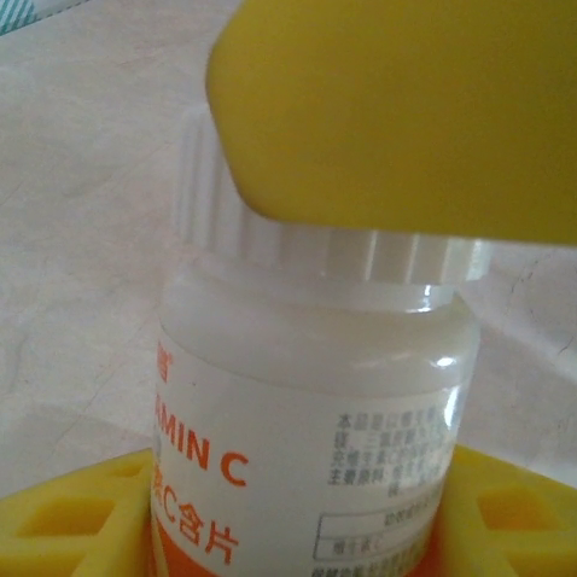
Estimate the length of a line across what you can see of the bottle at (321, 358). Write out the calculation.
Physical size ≈ 4.3 cm
Edges: (160, 337), (470, 379)
Size in pixels = sqrt((470 - 160)^2 + (379 - 337)^2) = 313 px
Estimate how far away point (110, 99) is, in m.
0.435
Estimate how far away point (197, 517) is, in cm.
6.4
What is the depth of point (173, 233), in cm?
38.1
